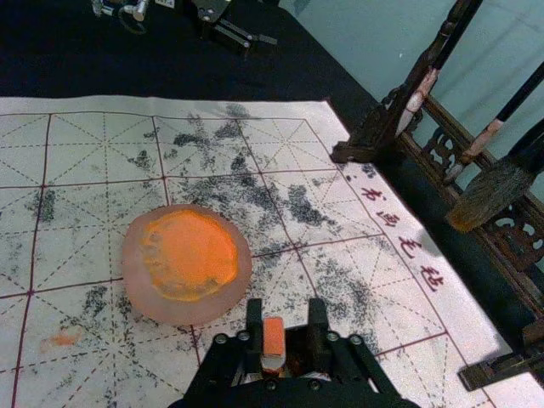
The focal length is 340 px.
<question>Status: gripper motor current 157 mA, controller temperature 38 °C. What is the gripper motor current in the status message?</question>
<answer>The gripper motor current is 157 mA.</answer>
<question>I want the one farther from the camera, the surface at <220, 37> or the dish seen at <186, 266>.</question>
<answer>the surface at <220, 37></answer>
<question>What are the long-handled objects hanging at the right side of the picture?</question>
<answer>They are brushes hanging from a dark carved stand.</answer>
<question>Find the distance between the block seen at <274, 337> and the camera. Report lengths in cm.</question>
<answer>14 centimetres</answer>
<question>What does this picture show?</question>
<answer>It shows a robot gripper holding a small block over a calligraphy practice sheet, with a round dish of orange colour and some hanging brushes nearby.</answer>
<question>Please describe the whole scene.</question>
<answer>A black gripper holds a small orange and white block above a white practice sheet with red grid lines and dark smudges. A round, pale pinkish dish with orange in its middle sits on the sheet. Brushes hang from a dark carved stand on the right, and part of some other equipment shows at the top against a black surface.</answer>
